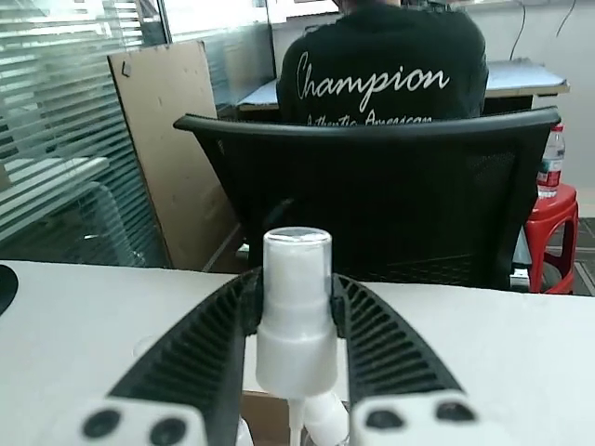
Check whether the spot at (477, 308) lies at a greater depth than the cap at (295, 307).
yes
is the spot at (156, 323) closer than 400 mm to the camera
no
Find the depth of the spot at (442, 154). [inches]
approximately 20.0 in
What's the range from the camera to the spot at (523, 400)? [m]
approximately 0.371 m
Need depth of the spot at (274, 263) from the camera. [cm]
approximately 12.6 cm
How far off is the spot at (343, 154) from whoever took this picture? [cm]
approximately 52.7 cm
